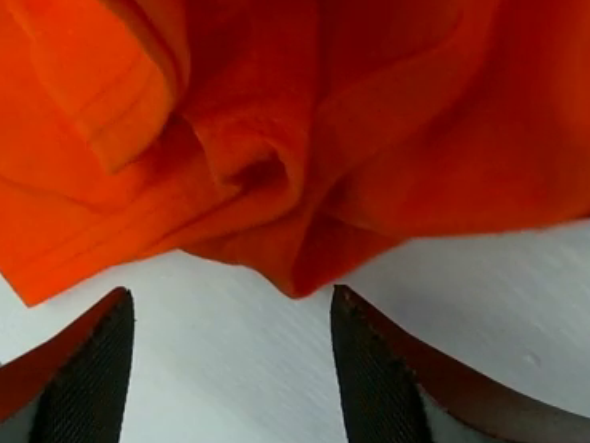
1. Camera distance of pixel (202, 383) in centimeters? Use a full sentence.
Seen from the camera, pixel (202, 383) lies at a depth of 20.6 cm.
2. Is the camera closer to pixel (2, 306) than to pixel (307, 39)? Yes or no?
No
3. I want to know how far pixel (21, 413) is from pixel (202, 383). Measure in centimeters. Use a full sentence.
The distance of pixel (21, 413) from pixel (202, 383) is about 13.5 cm.
